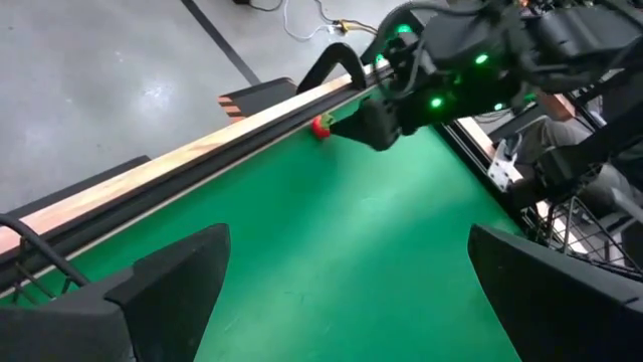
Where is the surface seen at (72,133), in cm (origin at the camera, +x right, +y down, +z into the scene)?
(-88.8, -17.9, 114.1)

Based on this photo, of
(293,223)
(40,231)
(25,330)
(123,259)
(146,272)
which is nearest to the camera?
(25,330)

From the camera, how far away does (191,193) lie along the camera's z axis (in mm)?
340

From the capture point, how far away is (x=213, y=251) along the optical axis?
0.307 ft

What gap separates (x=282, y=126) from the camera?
0.44 meters

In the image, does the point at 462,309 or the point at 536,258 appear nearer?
the point at 536,258

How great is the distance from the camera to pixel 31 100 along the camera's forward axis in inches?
44.08

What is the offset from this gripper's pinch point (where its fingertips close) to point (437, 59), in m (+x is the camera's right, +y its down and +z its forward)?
(0.093, -0.131, 0.182)

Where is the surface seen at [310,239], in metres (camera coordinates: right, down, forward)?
(-0.015, 0.067, 0.390)

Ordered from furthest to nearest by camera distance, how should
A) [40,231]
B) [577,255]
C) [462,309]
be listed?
[577,255] > [462,309] > [40,231]

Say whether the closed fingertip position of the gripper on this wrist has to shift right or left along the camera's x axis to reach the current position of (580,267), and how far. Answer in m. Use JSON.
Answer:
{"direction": "right", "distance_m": 0.049}

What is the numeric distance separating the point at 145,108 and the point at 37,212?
1.23 m

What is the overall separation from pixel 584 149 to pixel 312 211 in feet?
1.56

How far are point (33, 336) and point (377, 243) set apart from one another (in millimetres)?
418

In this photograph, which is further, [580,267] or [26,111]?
[26,111]

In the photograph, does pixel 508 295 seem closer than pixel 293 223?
Yes

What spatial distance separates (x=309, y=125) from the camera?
0.48m

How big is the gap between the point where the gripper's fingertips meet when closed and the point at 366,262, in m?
0.32

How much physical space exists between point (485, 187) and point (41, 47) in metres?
1.59

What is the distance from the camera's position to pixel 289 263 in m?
0.36

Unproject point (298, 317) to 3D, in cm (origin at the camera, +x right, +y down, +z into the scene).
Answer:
(-2.6, 13.9, 33.8)

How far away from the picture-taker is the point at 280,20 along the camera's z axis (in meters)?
2.09

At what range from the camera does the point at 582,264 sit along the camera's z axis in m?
0.07

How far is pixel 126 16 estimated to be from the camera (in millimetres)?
1480

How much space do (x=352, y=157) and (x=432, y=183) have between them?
17.3cm

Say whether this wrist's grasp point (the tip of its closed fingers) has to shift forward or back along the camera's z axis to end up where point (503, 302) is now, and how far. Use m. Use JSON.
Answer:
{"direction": "back", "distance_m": 0.020}

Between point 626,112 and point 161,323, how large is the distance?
65.1cm
